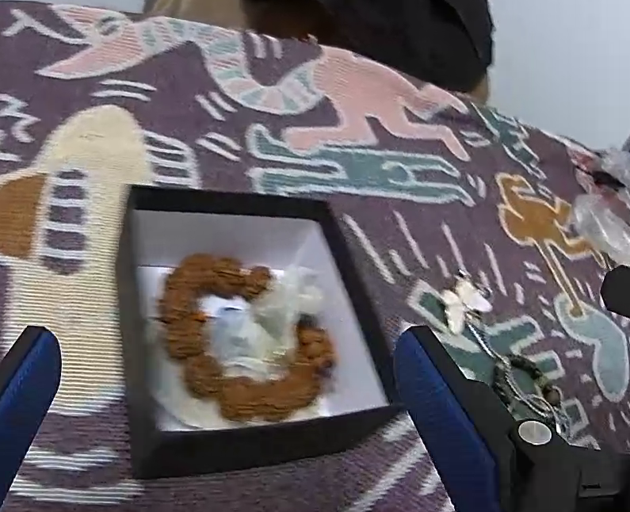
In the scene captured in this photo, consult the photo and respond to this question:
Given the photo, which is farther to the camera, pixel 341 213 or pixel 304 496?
pixel 341 213

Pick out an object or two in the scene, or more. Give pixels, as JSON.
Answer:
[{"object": "brown bead bracelet", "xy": [245, 345]}]

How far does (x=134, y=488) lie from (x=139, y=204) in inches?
4.99

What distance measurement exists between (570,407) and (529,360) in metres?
0.06

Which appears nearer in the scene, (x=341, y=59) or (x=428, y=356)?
(x=428, y=356)

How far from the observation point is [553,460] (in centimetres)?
7.4

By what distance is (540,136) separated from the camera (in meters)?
0.63

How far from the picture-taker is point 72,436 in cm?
17.8

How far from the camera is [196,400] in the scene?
0.19m

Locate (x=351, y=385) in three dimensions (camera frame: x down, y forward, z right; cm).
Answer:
(6.1, 22.4, 1.8)

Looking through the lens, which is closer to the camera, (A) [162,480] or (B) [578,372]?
(A) [162,480]

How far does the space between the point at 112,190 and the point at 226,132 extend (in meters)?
0.11

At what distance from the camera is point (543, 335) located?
363 millimetres

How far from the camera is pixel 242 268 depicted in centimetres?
25.9

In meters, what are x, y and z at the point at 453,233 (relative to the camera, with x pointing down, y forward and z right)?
(-0.017, 0.398, 0.117)

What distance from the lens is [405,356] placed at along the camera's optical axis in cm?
11.7

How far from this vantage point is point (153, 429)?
0.473ft

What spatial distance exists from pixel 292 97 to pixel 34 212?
26.9cm
